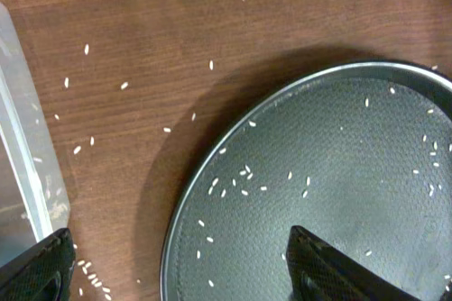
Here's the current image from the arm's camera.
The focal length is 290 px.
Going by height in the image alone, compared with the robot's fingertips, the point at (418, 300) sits lower.
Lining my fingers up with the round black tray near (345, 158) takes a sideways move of 152 mm to the right.
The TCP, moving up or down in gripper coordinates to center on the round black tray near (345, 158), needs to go 63 mm down.
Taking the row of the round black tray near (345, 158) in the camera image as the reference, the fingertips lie below it.
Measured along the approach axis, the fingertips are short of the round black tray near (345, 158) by 167 mm.
